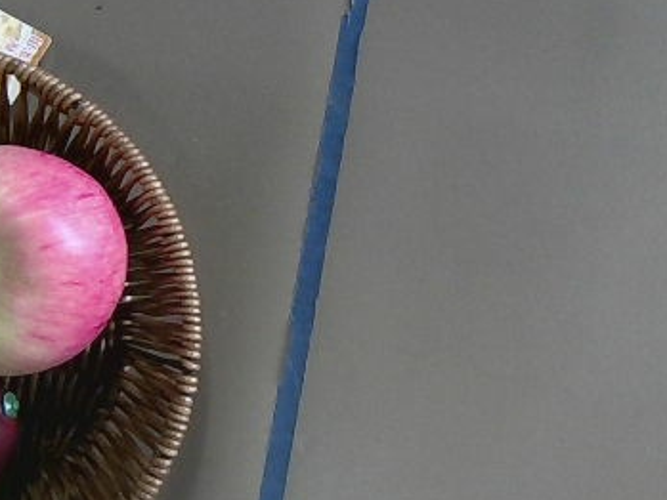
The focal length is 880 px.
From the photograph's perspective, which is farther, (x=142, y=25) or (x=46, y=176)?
(x=142, y=25)

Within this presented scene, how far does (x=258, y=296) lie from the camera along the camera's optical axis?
376 millimetres

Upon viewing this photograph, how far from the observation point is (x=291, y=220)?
375mm

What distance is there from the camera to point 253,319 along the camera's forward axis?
0.38 m

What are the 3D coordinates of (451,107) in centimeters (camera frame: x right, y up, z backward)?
(5.0, 6.0, -37.1)

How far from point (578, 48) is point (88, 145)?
0.20 meters

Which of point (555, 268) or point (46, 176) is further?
point (555, 268)

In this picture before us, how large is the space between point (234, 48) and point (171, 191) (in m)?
0.07

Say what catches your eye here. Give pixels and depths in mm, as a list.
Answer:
- basket (138, 390): 357 mm

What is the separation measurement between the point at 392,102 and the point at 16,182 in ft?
0.51

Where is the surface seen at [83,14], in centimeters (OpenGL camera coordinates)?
(-10.7, 10.1, -37.7)

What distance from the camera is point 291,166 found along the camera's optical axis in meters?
0.38

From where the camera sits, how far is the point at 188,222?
37.6 centimetres

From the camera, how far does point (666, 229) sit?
1.209 ft

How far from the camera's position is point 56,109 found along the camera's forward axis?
339mm

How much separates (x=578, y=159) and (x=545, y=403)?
103 mm

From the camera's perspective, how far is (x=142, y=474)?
0.34 metres
